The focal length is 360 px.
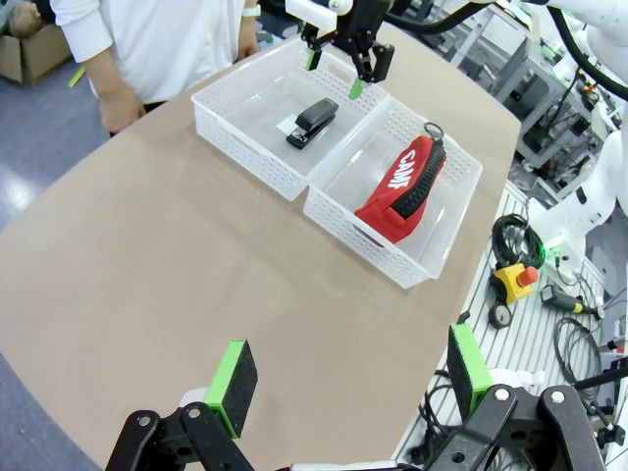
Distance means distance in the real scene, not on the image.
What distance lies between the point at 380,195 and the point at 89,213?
0.42m

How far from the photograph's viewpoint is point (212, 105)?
51.5cm

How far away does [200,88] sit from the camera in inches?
22.76

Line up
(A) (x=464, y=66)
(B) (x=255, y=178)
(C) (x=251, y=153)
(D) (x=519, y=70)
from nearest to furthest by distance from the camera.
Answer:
(C) (x=251, y=153) < (B) (x=255, y=178) < (D) (x=519, y=70) < (A) (x=464, y=66)

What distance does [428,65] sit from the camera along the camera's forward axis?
0.88 meters

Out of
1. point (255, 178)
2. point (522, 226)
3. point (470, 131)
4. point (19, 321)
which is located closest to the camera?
point (19, 321)

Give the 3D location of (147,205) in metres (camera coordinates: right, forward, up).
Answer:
(-0.231, 0.451, 0.049)

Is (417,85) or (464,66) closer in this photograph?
(417,85)

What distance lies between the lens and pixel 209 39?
0.62 meters

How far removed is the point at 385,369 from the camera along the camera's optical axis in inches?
17.67

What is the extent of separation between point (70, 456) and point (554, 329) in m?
1.58

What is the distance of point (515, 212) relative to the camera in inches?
34.72

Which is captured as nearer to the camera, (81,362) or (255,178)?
(81,362)

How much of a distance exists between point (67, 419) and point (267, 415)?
241 millimetres

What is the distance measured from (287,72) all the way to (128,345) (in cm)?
56.6

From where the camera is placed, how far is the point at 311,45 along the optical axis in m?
0.50

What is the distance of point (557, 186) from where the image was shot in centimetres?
230.0

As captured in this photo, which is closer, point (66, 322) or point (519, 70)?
point (66, 322)

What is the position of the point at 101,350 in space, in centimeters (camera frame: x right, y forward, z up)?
(-25.1, 35.1, -12.8)

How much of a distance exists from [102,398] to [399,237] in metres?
0.44

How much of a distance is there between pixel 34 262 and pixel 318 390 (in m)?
0.40

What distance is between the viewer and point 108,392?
33.2cm

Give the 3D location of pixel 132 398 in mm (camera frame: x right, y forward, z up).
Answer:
(-207, 339, -178)
